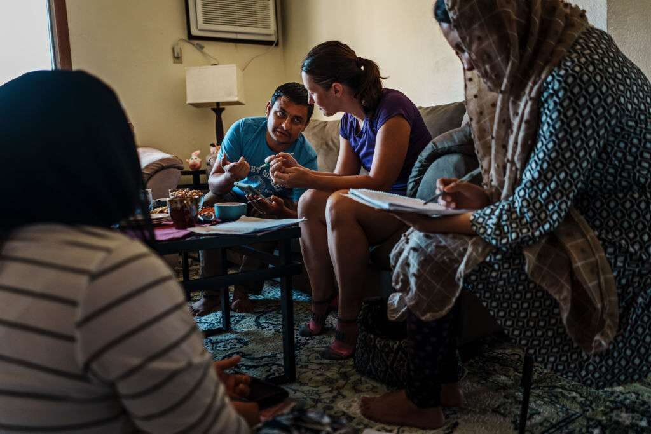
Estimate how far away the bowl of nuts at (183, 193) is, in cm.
168.6
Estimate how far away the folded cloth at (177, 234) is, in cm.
149.0
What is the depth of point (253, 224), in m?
1.551
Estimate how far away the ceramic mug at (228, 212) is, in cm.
173.8
